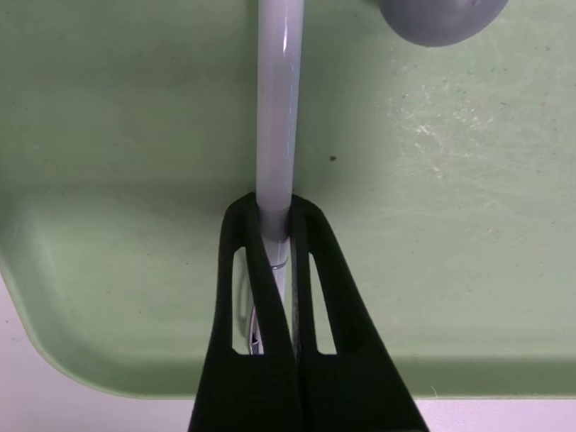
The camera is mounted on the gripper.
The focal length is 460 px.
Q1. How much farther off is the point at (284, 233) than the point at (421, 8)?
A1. Approx. 3.6 cm.

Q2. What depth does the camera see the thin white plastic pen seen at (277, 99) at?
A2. Approx. 9.9 cm.

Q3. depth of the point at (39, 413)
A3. Approx. 17.3 cm.

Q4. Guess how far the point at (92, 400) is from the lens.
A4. Approx. 17.0 cm.

